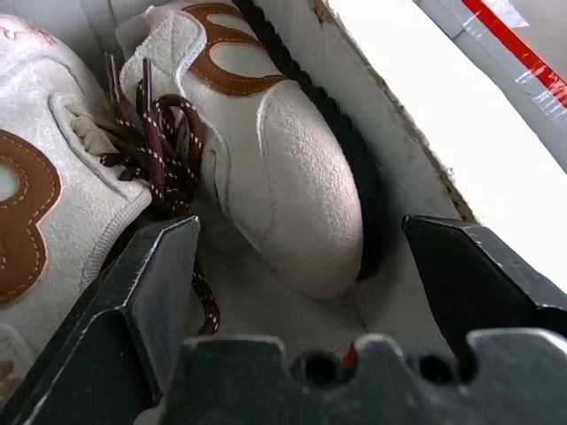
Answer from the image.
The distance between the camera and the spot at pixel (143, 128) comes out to 0.117 metres.
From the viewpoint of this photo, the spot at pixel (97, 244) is 0.096 metres away.
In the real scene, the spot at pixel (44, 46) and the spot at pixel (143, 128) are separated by 0.052 metres, point to point.
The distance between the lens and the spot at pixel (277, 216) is 0.105 metres.
